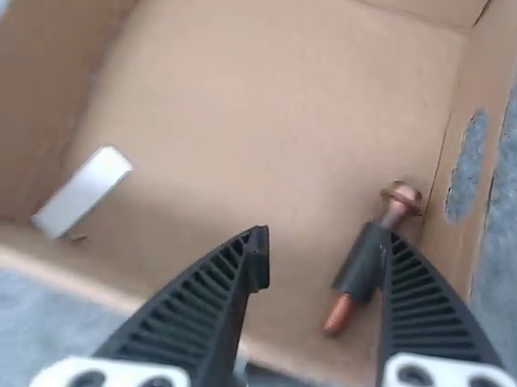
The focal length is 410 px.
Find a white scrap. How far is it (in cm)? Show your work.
Pixel: (83, 190)
Edges: (68, 180), (94, 207)
Apparent span = √((94 − 68)² + (207 − 180)²) = 37 px
Actual span ≈ 2.0 cm
Depth = focal length × actual span ÷ apparent span = 410 × 2.0 ÷ 37 = 22.2 cm
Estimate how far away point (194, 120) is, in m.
0.214
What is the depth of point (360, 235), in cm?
18.9
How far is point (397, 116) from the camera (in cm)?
21.4
